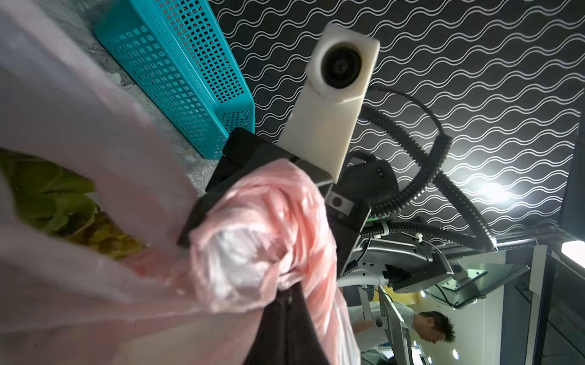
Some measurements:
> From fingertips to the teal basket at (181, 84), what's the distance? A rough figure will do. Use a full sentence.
The separation between the fingertips and the teal basket at (181, 84) measures 33 centimeters.
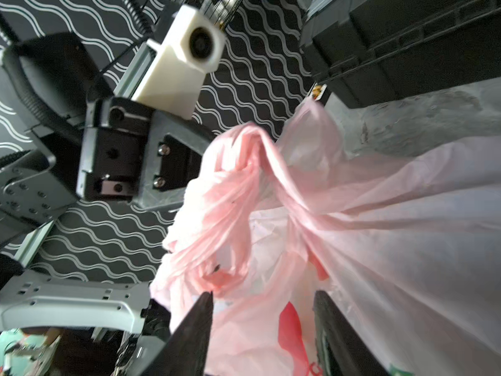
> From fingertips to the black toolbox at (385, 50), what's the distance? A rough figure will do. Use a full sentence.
The separation between the fingertips and the black toolbox at (385, 50) measures 33 centimeters.
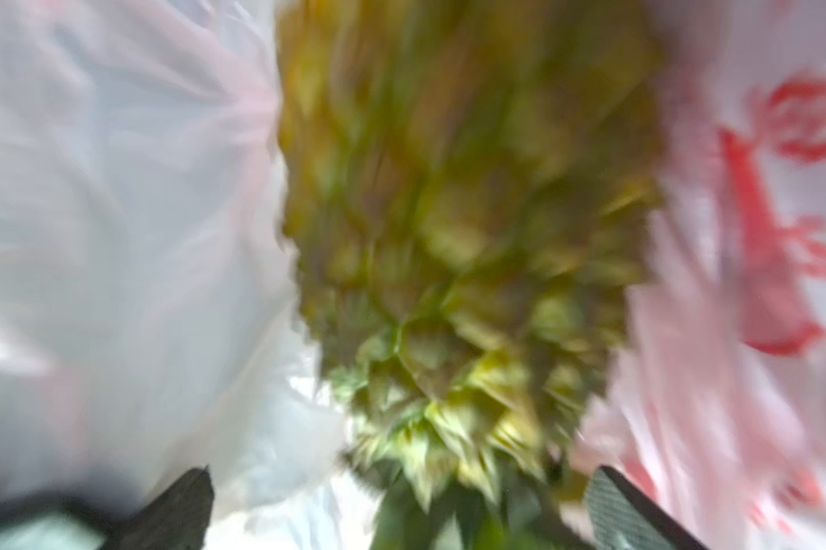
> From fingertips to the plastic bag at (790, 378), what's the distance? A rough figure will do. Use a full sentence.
The separation between the fingertips and the plastic bag at (790, 378) measures 11 centimeters.
